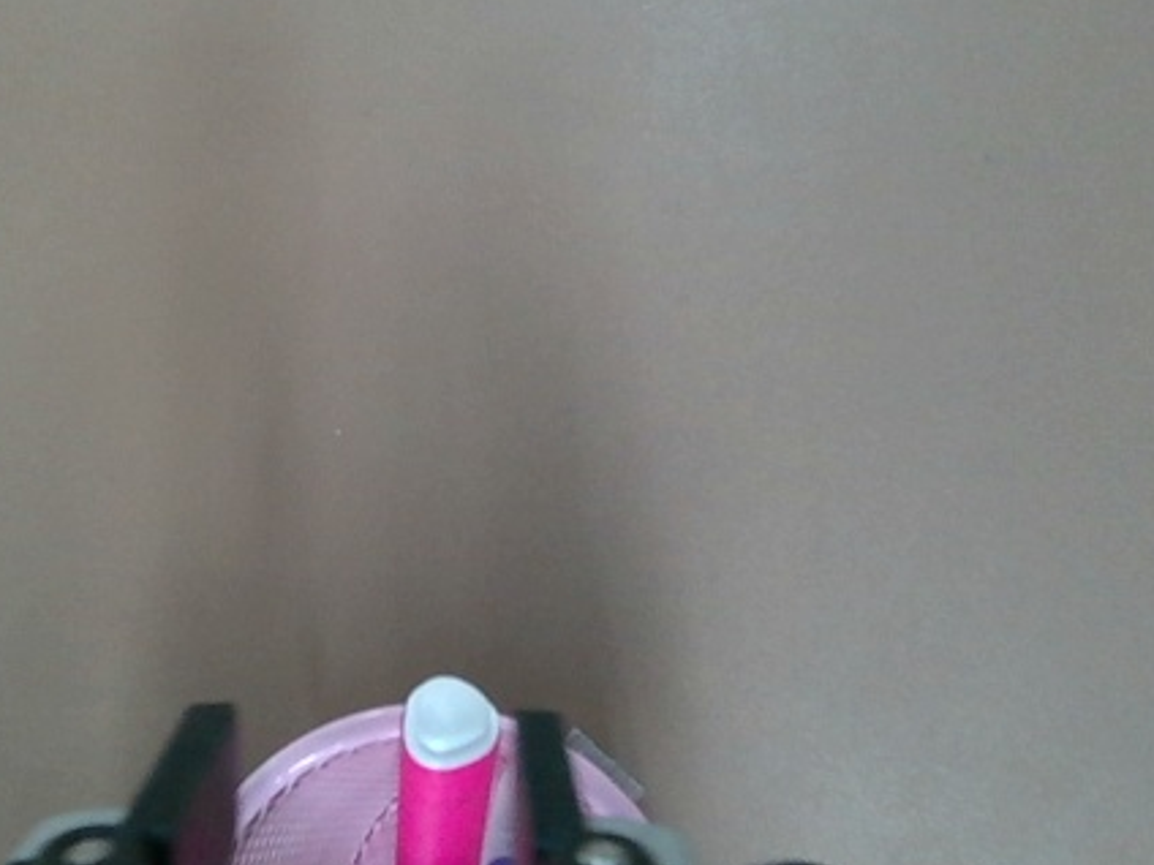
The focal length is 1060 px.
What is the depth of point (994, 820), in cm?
23.9
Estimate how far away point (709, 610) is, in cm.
26.6
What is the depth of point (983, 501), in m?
0.26
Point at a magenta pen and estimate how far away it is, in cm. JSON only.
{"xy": [450, 719], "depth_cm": 15.8}
